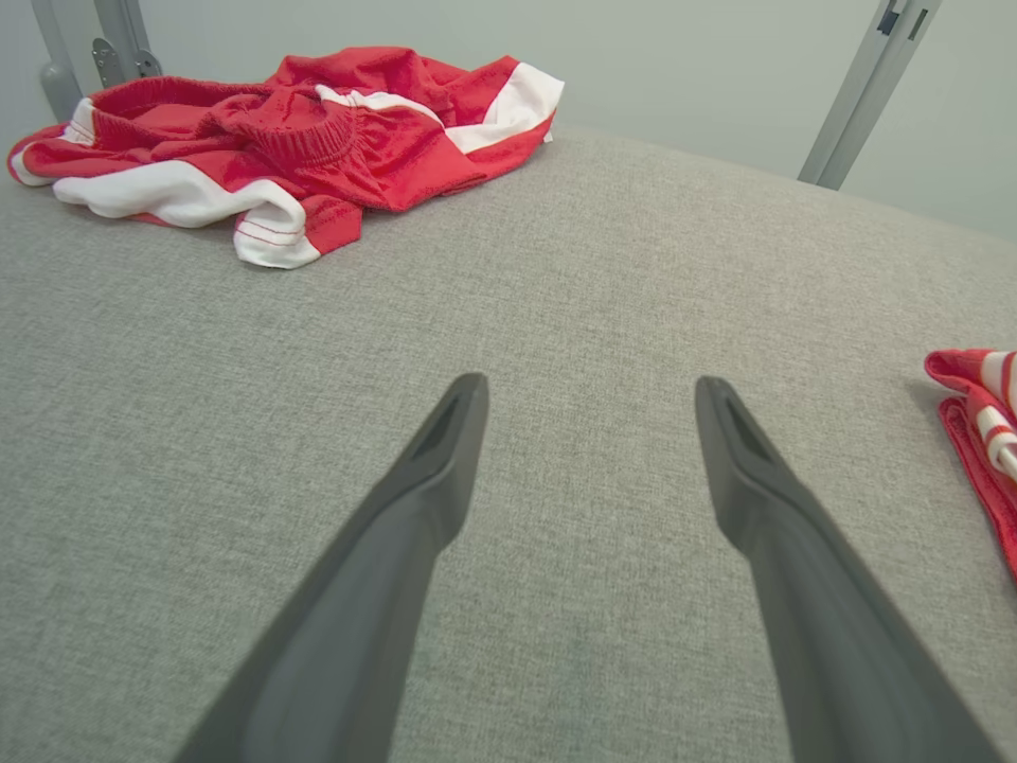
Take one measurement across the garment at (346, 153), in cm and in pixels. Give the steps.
Real size ≈ 26.5 cm
Opposite edges: (59, 197), (550, 123)
Apparent size = √((550 − 59)² + (197 − 123)²) = 497 px
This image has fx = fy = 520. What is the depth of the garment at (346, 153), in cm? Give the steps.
Depth = focal length × real size ÷ apparent size = 520 × 26.5 ÷ 497 = 27.7 cm
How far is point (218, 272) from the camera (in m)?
0.22
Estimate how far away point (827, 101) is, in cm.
68.6
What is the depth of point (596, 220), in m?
0.30
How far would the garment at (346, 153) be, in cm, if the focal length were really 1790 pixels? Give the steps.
Depth = focal length × real size ÷ apparent size = 1790 × 26.5 ÷ 497 = 95.4 cm
